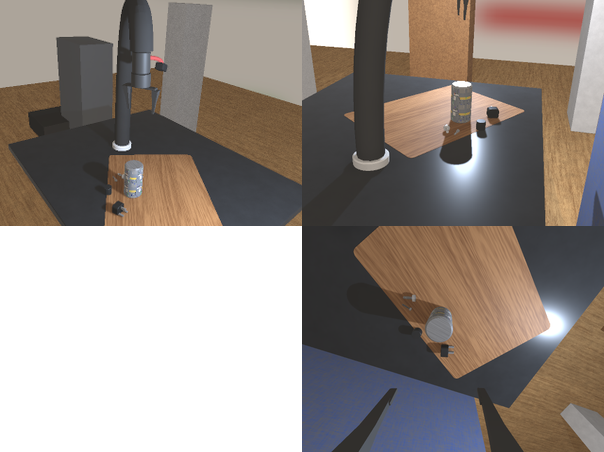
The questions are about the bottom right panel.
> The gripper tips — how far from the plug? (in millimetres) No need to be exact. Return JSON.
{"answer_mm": 309}
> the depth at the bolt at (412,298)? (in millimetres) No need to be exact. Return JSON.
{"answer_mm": 402}
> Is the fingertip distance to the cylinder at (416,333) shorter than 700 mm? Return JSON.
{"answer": true}
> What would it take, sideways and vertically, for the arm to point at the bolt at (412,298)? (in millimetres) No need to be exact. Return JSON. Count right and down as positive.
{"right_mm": -98, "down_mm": -50}
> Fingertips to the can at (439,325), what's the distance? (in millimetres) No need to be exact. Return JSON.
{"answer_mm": 201}
